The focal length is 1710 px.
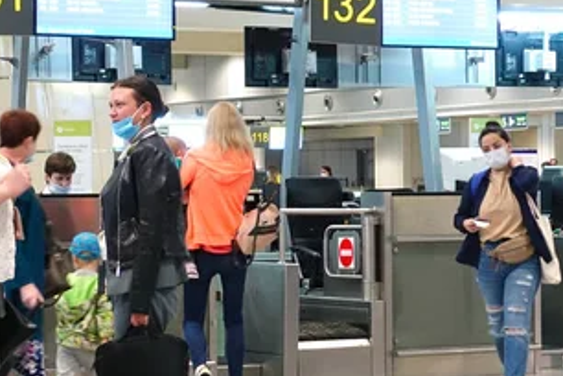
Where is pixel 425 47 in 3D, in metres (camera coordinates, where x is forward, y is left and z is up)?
(12.08, -1.02, 0.99)

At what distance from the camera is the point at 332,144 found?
111ft

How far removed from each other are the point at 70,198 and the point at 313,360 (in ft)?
6.47

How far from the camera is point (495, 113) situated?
26083 millimetres

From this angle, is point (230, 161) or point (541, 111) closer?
point (230, 161)

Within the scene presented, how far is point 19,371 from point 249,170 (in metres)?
1.98

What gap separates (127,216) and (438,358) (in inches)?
222

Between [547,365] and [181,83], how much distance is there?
18.3 meters

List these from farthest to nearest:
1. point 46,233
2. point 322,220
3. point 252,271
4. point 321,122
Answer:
point 321,122
point 322,220
point 252,271
point 46,233

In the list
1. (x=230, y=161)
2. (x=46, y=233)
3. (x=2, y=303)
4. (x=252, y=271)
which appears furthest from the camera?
(x=252, y=271)

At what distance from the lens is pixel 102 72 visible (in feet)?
56.7

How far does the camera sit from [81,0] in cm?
1075

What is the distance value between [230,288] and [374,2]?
3.23 meters

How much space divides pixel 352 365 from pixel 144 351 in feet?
17.2

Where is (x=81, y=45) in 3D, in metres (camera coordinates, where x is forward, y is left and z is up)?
(17.12, 2.01, 1.43)

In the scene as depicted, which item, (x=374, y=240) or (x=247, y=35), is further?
(x=247, y=35)

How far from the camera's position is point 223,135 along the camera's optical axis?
887 cm

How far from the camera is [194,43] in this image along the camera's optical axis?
2653cm

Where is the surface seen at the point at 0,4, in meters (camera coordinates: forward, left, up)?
(10.40, 1.71, 1.12)

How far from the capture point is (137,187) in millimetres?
5801

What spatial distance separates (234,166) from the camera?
8.91 meters

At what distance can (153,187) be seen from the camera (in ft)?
18.9
